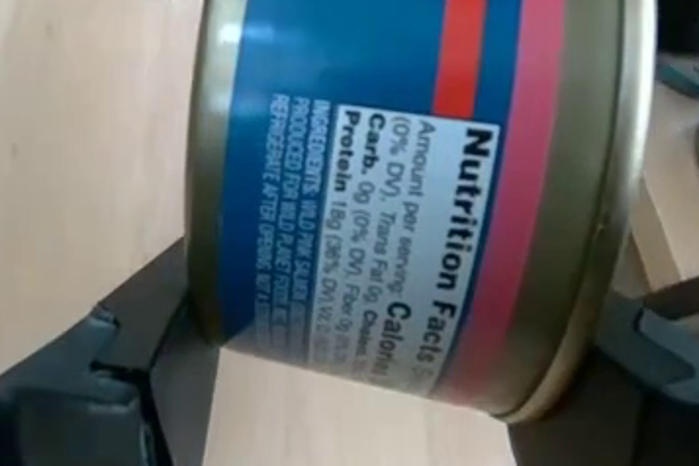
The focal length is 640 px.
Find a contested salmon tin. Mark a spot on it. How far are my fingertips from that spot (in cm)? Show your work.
Where the fingertips would meet: at (345, 259), depth ≈ 10.9 cm
Contested salmon tin: at (423, 100), depth ≈ 6.6 cm
Ahead = object depth - fingertip depth = 6.6 - 10.9 = -4.3 cm
Right of the fingertips ≈ 0.4 cm
Down from the fingertips ≈ -2.4 cm
Straight-line distance = √(ahead² + right² + down²) = √((-4.3)² + 0.4² + (-2.4)²) = 4.9 cm
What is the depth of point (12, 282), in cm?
16.3
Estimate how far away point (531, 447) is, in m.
0.082
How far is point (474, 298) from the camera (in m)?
0.070
